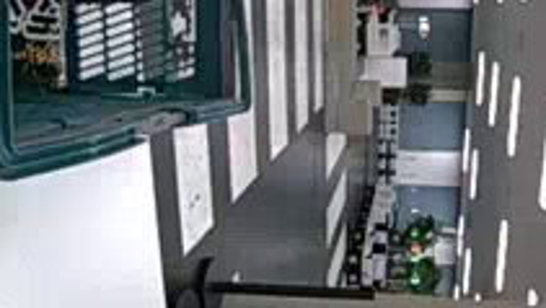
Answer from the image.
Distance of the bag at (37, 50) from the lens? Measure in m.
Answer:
0.438 m
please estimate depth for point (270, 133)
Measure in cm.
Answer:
422.2 cm
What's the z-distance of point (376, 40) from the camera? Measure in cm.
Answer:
909.7 cm
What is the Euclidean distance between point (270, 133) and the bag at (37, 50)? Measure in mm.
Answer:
3788 mm
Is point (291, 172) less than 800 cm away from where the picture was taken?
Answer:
yep
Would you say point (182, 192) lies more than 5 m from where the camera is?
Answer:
nope
